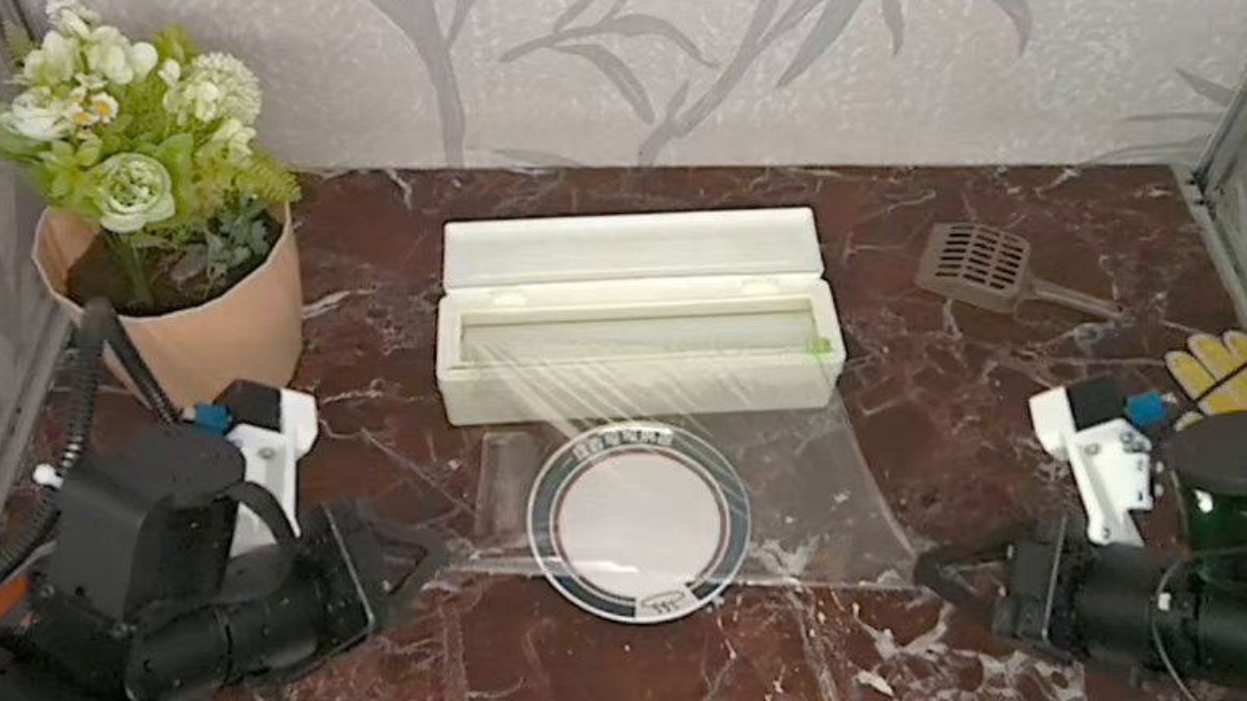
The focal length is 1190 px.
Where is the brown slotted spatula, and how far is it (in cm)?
(957, 258), 114.7 cm
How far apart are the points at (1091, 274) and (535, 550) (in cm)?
61.5
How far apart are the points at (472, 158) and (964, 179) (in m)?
0.517
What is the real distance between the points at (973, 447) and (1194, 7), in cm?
48.2
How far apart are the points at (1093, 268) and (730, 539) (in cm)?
48.0
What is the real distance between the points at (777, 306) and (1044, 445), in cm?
43.4
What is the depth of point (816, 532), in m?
0.971
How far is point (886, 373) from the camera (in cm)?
108.1
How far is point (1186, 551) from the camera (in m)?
0.545
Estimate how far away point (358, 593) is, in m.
0.554
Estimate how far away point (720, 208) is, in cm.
121.2
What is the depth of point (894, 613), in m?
0.932
